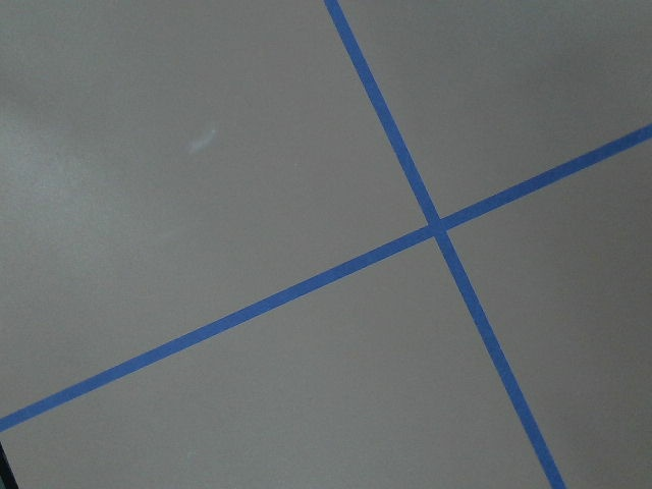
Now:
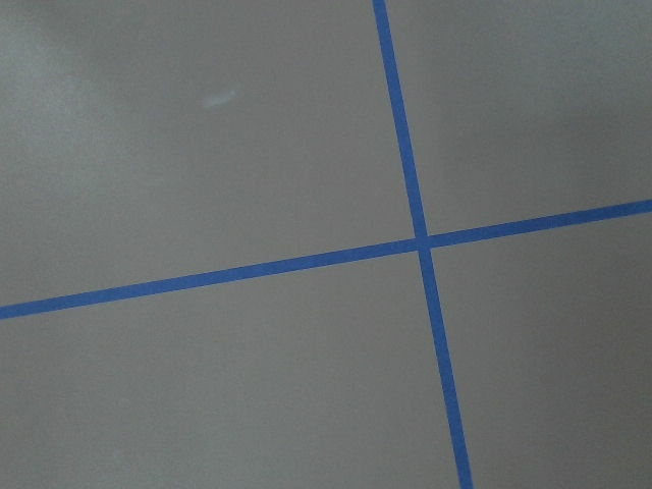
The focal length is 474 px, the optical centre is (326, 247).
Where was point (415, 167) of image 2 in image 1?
[410, 155]
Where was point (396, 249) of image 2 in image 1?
[413, 240]
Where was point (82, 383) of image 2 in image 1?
[148, 446]
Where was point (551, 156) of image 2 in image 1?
[544, 106]
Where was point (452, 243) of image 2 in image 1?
[467, 220]
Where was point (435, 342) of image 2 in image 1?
[475, 322]
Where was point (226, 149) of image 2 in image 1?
[222, 187]
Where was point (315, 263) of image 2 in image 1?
[337, 275]
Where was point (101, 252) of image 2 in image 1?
[131, 318]
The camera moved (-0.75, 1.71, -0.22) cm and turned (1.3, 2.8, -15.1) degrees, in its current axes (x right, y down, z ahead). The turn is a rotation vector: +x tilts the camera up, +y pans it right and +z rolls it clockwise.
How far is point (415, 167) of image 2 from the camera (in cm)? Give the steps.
Same point in image 1: (410, 155)
Lens distortion: small
Corrected for the turn = (410, 155) rotated by (-1.3, -2.8, 15.1) degrees = (406, 188)
Shift in y = 188 - 167 = 21 px
Pixels from centre = 188 - 247 = -59 px
Depth = (focal length · move down - pixels from centre · move ahead) / shift = (474 · 1.71 - (-59) · (-0.22)) / 21 = (810.54 - 12.98) / 21 = 797.56 / 21 = 38.0 cm
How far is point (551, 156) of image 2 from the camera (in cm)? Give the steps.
Same point in image 1: (544, 106)
Lens distortion: small
Corrected for the turn = (544, 106) rotated by (-1.3, -2.8, 15.1) degrees = (543, 177)
Shift in y = 177 - 156 = 21 px
Pixels from centre = 177 - 247 = -70 px
Depth = (focal length · move down - pixels from centre · move ahead) / shift = (474 · 1.71 - (-70) · (-0.22)) / 21 = (810.54 - 15.4) / 21 = 795.14 / 21 = 37.9 cm
